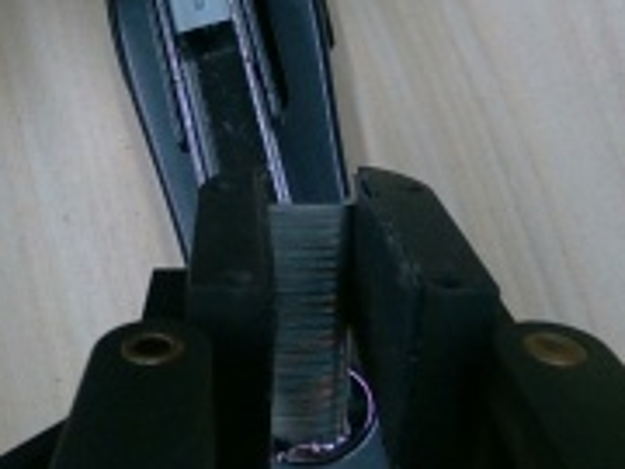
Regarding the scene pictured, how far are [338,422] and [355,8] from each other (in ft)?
0.386

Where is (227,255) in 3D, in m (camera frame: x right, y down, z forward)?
(-0.009, 0.002, 0.082)

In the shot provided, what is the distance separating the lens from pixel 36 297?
193mm

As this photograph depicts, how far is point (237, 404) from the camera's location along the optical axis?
0.260 feet

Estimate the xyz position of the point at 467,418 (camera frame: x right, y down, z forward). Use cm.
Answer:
(1.6, 1.9, 8.1)

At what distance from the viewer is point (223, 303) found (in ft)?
0.251

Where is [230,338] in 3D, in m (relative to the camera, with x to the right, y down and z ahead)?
(-0.008, 0.011, 0.077)

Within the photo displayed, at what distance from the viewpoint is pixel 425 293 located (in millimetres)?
77

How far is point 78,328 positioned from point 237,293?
12.8 cm

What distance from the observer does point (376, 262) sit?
91mm

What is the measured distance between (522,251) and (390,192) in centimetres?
9.9

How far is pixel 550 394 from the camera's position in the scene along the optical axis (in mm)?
68

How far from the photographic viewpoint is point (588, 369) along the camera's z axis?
72 mm

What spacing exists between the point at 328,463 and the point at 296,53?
93mm

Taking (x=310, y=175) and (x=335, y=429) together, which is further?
(x=310, y=175)

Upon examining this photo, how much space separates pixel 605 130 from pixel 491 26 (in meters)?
0.038

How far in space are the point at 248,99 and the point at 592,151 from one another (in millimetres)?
89

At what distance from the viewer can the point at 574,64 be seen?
190 millimetres

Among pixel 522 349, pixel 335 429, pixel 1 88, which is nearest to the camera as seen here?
pixel 522 349

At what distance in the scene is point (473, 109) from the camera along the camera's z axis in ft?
0.625

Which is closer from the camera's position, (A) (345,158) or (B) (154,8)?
(B) (154,8)

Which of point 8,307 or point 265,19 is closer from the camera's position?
point 265,19

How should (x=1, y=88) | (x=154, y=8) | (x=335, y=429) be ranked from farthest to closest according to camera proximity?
1. (x=1, y=88)
2. (x=154, y=8)
3. (x=335, y=429)
